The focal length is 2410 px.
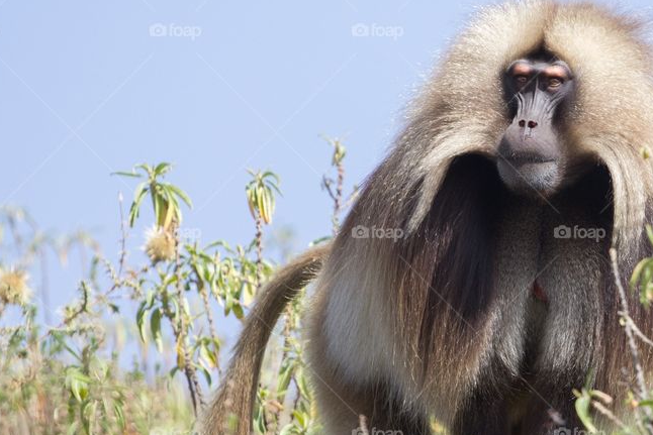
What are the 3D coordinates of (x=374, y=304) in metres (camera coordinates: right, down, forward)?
(0.18, 0.33, 9.17)

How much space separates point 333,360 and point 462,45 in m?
1.86

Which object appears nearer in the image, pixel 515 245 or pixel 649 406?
pixel 649 406

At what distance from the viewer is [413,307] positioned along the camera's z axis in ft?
28.8

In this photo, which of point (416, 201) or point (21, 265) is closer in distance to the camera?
point (416, 201)

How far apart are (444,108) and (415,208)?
39 cm

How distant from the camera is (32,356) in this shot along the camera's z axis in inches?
380

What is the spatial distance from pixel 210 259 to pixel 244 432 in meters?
1.45

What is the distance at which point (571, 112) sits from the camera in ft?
28.3

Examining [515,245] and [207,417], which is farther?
[207,417]

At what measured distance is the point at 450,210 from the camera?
8660 mm

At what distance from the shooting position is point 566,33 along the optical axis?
28.6 feet

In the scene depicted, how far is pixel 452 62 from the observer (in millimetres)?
8880

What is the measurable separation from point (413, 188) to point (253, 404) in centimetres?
253

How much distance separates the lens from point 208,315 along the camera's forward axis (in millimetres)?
12292

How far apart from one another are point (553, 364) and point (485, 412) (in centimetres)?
48

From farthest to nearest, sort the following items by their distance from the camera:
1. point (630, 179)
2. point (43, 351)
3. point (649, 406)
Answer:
point (43, 351) → point (630, 179) → point (649, 406)

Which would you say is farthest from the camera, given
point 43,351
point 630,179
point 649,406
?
point 43,351

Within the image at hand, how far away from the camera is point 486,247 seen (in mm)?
8789

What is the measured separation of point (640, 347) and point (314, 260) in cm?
277

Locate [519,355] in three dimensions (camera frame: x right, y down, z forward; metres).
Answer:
(0.72, 0.52, 9.01)

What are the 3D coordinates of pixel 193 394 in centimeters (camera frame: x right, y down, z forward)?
(-68, 90, 1226)

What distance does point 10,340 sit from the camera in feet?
33.1
